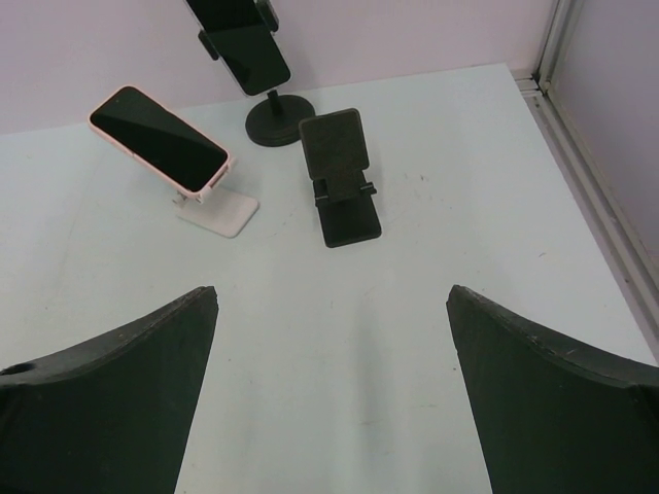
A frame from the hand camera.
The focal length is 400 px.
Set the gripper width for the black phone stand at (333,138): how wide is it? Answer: ~0.058 metres.
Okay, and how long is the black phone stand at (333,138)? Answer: ~0.148 metres.
